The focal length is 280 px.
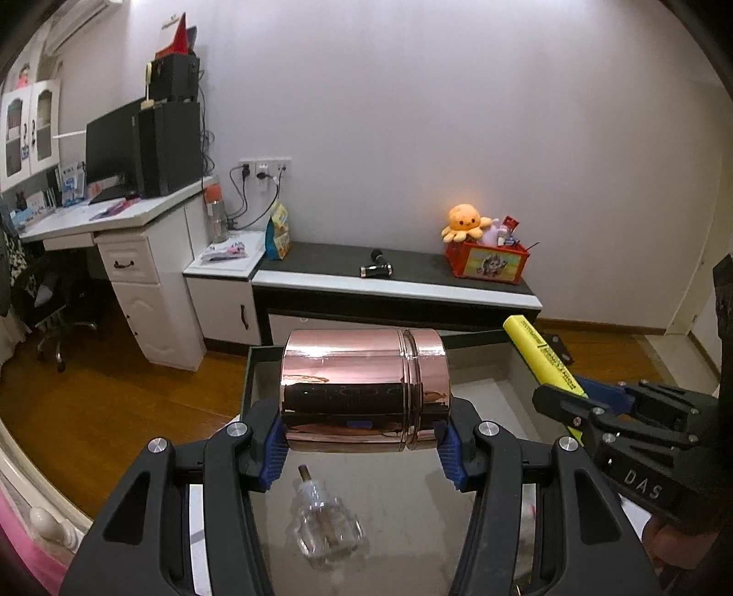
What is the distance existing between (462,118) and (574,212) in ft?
2.534

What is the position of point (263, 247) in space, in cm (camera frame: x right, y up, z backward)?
(-39.7, 22.3, -110.2)

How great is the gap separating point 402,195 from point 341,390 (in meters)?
1.178

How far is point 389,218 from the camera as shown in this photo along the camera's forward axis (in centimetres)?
120.2

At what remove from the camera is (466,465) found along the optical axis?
6.5 cm

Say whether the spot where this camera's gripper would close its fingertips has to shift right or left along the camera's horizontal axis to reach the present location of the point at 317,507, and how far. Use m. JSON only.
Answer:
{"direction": "left", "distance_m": 0.029}

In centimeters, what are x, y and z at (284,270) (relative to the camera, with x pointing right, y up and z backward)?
(-28.6, 11.7, -104.4)

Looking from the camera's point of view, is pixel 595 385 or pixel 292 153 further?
pixel 292 153

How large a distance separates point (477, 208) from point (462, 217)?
203 mm

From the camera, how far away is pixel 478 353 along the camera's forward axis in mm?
282

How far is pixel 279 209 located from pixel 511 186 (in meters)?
1.028

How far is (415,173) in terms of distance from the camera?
3.553 feet

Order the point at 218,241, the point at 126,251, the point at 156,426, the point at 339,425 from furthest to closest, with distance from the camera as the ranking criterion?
the point at 218,241
the point at 156,426
the point at 126,251
the point at 339,425

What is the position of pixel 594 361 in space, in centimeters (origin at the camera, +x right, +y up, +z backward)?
(145.4, -37.1, -127.1)

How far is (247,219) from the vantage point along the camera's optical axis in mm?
1192

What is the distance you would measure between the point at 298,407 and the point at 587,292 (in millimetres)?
1948

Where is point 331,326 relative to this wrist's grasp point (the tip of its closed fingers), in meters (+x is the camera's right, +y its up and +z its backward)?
(-0.106, -0.057, -0.926)

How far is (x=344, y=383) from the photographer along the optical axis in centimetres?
8.1

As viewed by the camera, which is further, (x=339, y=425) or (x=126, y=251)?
(x=126, y=251)

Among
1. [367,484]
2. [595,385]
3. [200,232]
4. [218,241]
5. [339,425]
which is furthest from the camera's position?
[218,241]

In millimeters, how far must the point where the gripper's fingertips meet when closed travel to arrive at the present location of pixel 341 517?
113

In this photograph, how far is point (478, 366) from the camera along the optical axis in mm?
289

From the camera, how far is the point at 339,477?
0.636 feet

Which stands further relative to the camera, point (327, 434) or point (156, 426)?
point (156, 426)

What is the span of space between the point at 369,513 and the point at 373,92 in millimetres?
1225

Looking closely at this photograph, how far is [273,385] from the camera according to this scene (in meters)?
0.248

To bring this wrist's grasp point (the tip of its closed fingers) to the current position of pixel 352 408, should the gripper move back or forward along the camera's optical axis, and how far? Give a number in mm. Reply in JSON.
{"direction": "back", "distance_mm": 52}
